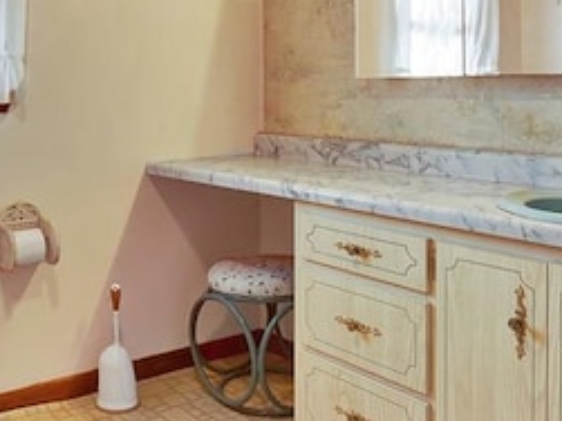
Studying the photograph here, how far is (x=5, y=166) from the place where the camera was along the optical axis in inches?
91.6

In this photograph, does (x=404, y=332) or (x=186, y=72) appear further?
(x=186, y=72)

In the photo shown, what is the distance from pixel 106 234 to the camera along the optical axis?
8.66ft

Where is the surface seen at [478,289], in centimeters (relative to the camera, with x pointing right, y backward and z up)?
(44, -174, -17)

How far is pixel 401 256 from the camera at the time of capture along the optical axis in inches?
74.2

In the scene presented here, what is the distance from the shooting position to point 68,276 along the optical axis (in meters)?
2.56

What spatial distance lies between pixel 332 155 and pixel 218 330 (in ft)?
3.00

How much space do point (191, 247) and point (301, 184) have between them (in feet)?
3.04

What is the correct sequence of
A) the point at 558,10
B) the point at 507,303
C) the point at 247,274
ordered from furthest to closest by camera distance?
the point at 247,274 > the point at 558,10 > the point at 507,303

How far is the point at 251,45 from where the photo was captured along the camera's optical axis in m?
2.98

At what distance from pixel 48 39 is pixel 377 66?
3.86 ft

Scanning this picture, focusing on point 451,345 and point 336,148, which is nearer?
point 451,345

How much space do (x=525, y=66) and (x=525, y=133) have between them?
8.3 inches

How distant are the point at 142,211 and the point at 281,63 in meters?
0.86

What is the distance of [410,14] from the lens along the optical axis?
2428 millimetres

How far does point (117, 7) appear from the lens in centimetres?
251

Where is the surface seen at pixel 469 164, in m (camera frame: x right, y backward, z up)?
(0.58, -2.34, 0.16)

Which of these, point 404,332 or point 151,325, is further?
point 151,325

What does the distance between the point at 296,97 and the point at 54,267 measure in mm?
1182

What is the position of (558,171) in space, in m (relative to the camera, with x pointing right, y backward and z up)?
(0.77, -2.14, 0.13)

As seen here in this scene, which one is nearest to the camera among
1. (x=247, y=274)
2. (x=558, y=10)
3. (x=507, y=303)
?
(x=507, y=303)

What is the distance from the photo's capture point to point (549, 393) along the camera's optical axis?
165cm

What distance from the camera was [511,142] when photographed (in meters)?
2.28
